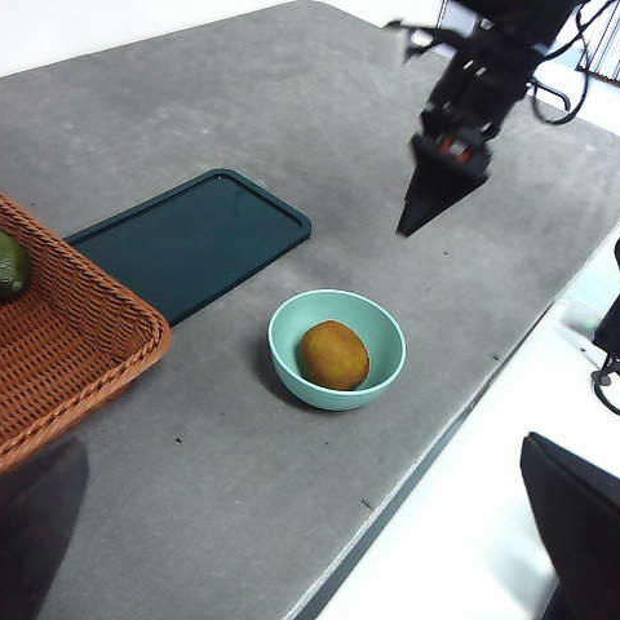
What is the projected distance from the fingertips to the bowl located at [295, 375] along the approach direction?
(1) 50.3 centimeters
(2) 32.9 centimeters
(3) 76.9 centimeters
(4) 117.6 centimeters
(2) 32.9 centimeters
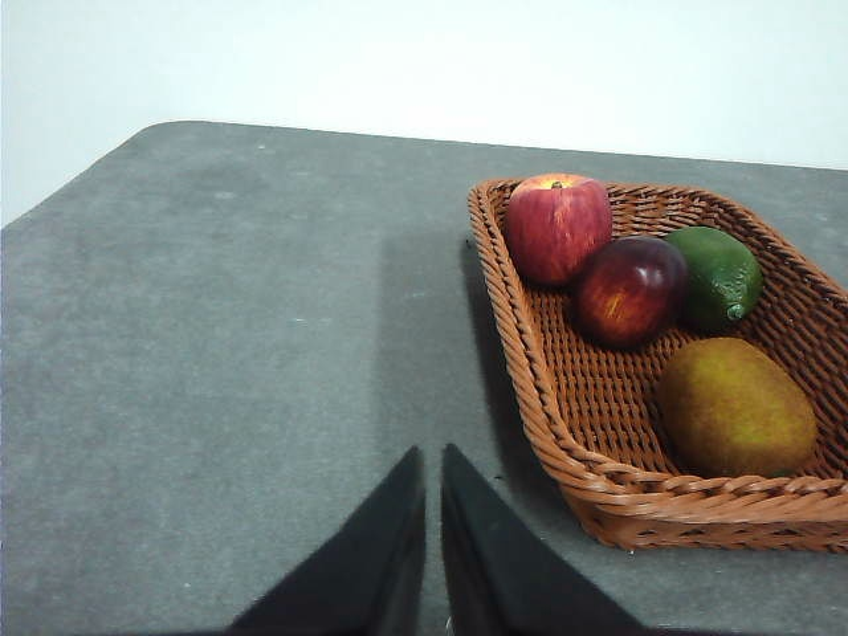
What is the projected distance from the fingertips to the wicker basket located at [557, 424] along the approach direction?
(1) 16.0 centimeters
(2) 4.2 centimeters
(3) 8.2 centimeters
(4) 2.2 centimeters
(3) 8.2 centimeters
